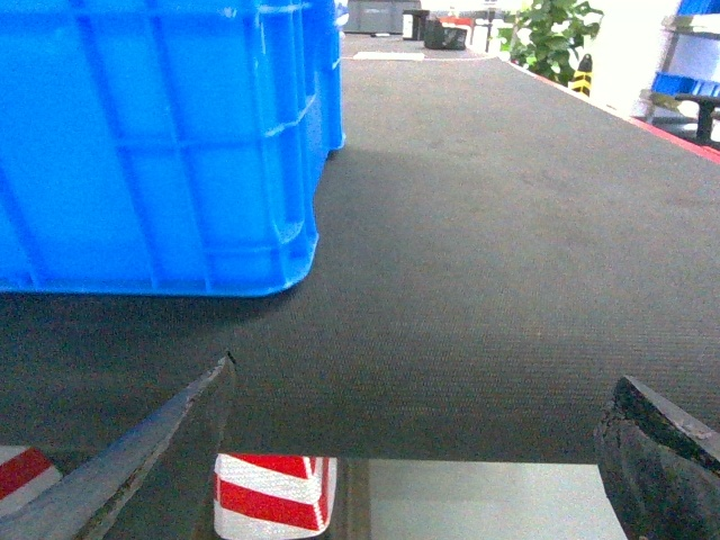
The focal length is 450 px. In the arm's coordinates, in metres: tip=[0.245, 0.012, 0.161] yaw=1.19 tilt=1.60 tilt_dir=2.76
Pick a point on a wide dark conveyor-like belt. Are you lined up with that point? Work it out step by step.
Wide dark conveyor-like belt: at (495, 248)
Spot straight below the gripper: below the picture
Gap right in the picture ≈ 0.075 m
Gap up in the picture ≈ 0.206 m
Picture right, in the arm's axes = (cos(yaw), sin(yaw)) = (cos(1.19), sin(1.19)) = (0.372, 0.928)
Picture up, in the arm's axes = (-sin(yaw), cos(yaw)) = (-0.928, 0.372)
Move = gap right · picture right + gap up · picture up = 0.075 · (0.372, 0.928) + 0.206 · (-0.928, 0.372) = (-0.163, 0.146) m
New position = tip + move = (0.245, 0.012) + (-0.163, 0.146) = (0.082, 0.158) m
Length of the move = √((-0.163)² + 0.146²) = 0.219 m
Lined up (within 0.02 m)? 0.219 ≥ 0.02, so no
